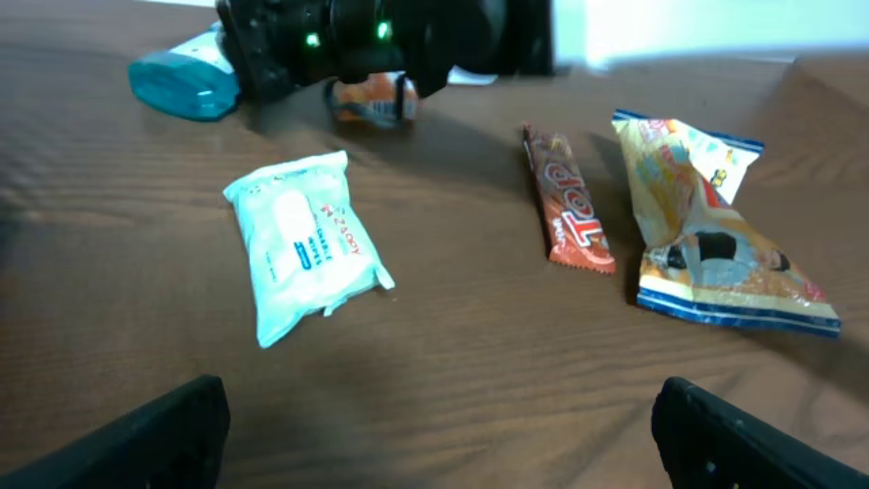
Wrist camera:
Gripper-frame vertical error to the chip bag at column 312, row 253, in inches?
Move the gripper 1.6 in down.
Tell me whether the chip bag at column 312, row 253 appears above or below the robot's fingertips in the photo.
The chip bag at column 312, row 253 appears above the robot's fingertips in the photo.
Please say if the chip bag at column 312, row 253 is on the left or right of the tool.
Left.
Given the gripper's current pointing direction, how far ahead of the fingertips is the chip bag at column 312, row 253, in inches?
Something like 5.9 in.
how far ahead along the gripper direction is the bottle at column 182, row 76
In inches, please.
Close to 11.5 in.
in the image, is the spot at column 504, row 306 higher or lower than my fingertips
In the image, the spot at column 504, row 306 appears higher than the fingertips.
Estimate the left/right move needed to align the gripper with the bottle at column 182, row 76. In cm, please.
19.8 cm to the left, more or less.
